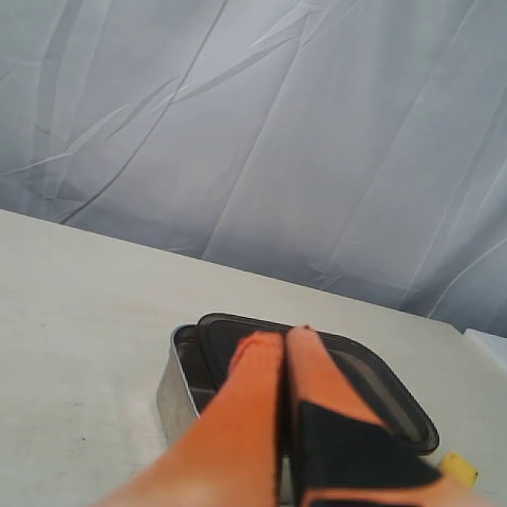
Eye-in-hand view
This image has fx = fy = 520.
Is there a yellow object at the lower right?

Yes, a small yellow object is at the lower right.

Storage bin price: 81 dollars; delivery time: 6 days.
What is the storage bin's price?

81 dollars

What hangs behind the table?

A grey sheet or curtain.

Looking down from my wrist, is the steel lunch box at pixel column 175, row 392 off to my left? (Y/N)

Y

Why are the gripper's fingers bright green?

The gripper's fingers are orange, not green.

how far forward along the tool axis is the steel lunch box at pixel column 175, row 392 relative to the finger tips
In inches, please.

9.3 inches

